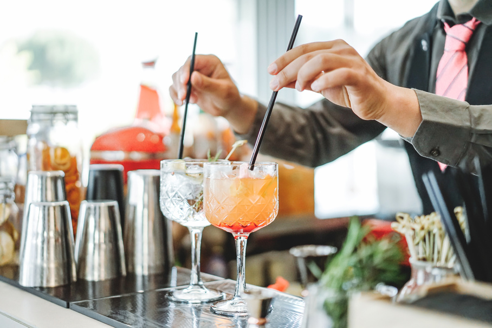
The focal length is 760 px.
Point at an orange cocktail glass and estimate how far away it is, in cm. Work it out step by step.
Position in the image: (240, 212)
Edge pixels: (232, 315), (243, 163)
Apparent size = √((243 − 232)² + (315 − 163)²) = 152 px
Real size ≈ 21.1 cm
Distance = focal length × real size / apparent size = 760 × 21.1 / 152 = 105.5 cm
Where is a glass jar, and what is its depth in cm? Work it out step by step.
Position in the image: (57, 148)
Edge pixels: (44, 106), (75, 233)
Apparent size = √((75 − 44)² + (233 − 106)²) = 131 px
Real size ≈ 23.1 cm
Distance = focal length × real size / apparent size = 760 × 23.1 / 131 = 134.0 cm
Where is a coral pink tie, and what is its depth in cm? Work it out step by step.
Position in the image: (454, 63)
Edge pixels: (441, 169), (460, 24)
Apparent size = √((460 − 441)² + (169 − 24)²) = 146 px
Real size ≈ 27.7 cm
Distance = focal length × real size / apparent size = 760 × 27.7 / 146 = 144.2 cm
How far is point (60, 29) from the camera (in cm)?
203.1
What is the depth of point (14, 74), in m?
1.950
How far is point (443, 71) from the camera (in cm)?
144.4
